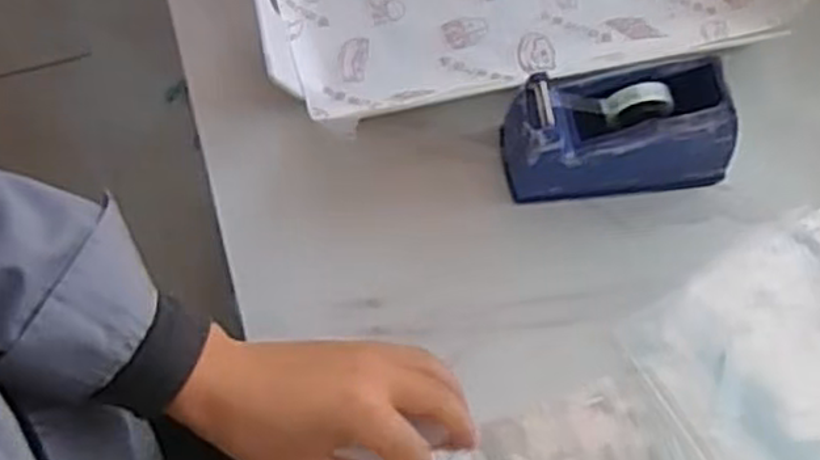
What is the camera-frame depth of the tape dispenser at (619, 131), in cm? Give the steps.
Edges: (499, 147), (737, 118)
Physical span across the view ≈ 14.7 cm
Span in pixels = sqrt((737 - 499)^2 + (147 - 118)^2) = 240 px
Focal length ≈ 890 px
Depth = focal length * physical span / span in pixels = 890 * 14.7 / 240 = 54.5 cm
